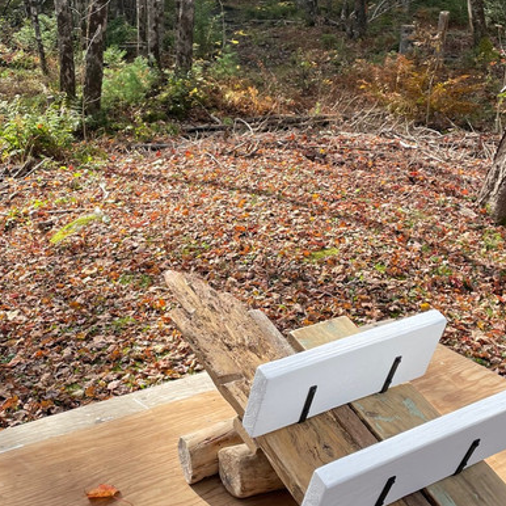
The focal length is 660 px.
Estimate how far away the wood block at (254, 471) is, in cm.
199.7
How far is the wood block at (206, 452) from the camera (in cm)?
207.0
